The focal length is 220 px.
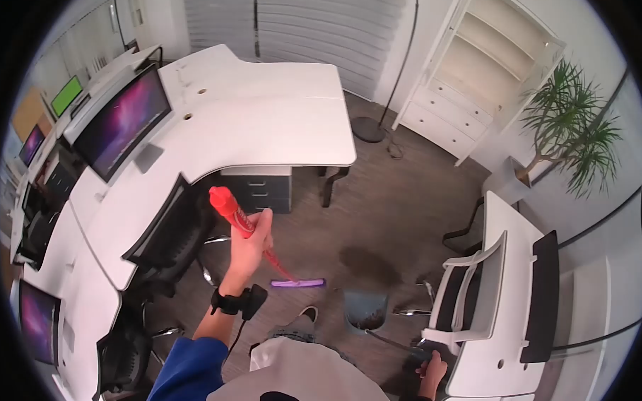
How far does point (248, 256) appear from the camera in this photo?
0.30 metres

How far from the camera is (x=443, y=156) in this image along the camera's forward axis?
78.07 inches

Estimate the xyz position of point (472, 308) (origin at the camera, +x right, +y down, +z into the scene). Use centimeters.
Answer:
(68.4, 48.3, 71.5)

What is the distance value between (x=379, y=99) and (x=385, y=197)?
1.27 m

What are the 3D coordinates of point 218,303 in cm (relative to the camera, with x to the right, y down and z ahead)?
(-16.3, 16.0, 28.8)

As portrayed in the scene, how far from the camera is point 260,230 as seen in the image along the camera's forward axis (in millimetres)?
305

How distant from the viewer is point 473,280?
78.1cm

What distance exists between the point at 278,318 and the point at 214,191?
4.397ft

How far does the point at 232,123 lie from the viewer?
3.400 feet

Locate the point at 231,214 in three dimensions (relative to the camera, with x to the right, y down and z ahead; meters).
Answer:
(-0.099, 0.015, 0.229)

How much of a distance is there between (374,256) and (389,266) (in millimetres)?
141

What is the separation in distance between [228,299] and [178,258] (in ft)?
2.50

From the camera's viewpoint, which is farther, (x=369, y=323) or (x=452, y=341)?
(x=369, y=323)

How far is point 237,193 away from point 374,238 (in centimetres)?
107.3

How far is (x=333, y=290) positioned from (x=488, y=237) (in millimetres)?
1008

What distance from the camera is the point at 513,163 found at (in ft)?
4.48

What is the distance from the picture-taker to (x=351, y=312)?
3.484 ft

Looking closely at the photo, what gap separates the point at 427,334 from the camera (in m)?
0.84

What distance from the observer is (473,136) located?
5.466ft
